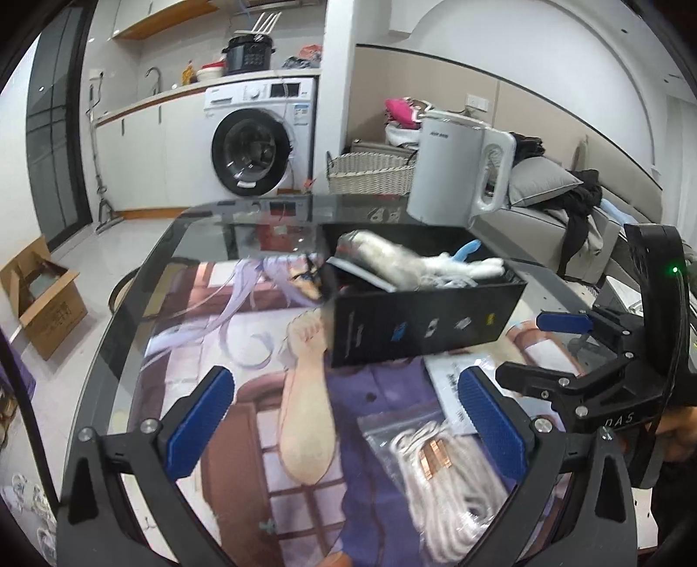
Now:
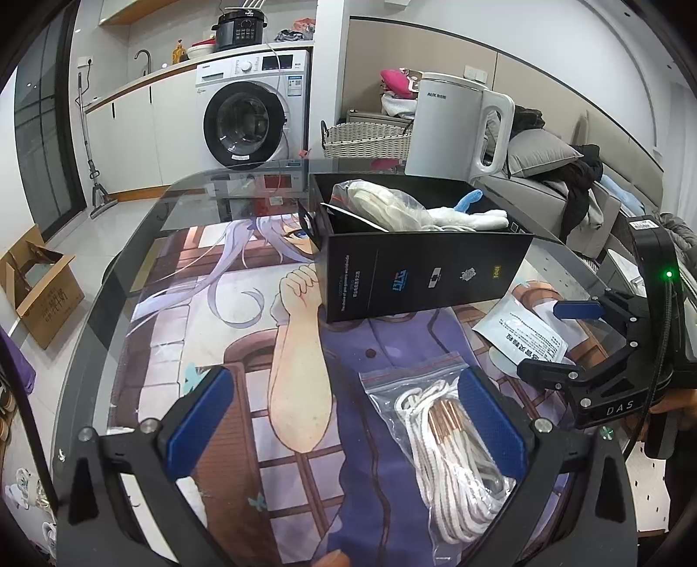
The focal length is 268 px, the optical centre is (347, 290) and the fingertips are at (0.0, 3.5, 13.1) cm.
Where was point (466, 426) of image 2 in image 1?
[454, 462]
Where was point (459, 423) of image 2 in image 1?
[449, 459]
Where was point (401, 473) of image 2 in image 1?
[396, 503]
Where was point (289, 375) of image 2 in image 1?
[296, 415]
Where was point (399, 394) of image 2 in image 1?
[394, 436]
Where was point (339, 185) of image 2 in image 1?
[344, 236]
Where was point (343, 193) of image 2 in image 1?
[348, 244]
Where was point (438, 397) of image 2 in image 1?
[429, 438]
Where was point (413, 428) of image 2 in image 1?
[406, 466]
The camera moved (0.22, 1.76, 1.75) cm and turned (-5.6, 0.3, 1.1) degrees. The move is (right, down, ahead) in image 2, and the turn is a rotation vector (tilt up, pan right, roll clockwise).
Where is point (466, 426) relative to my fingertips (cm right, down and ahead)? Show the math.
Same point in image 1: (454, 462)
Lens distortion: too large to triangulate
Depth by eye ≈ 12.2 cm
Right of the camera ≈ 6.5 cm
Down from the camera ≈ 7.4 cm
Offset = (right, down, depth) − fingertips = (6.5, 7.4, 12.2) − (0.0, 3.5, 13.1) = (6.5, 3.9, -0.9) cm
Would closing now pinch that exact spot? no
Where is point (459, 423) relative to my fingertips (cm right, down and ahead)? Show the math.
Same point in image 1: (449, 459)
Lens distortion: too large to triangulate
Depth by eye ≈ 12.4 cm
Right of the camera ≈ 6.1 cm
Down from the camera ≈ 7.2 cm
Offset = (right, down, depth) − fingertips = (6.1, 7.2, 12.4) − (0.0, 3.5, 13.1) = (6.1, 3.7, -0.7) cm
Would closing now pinch that exact spot? no
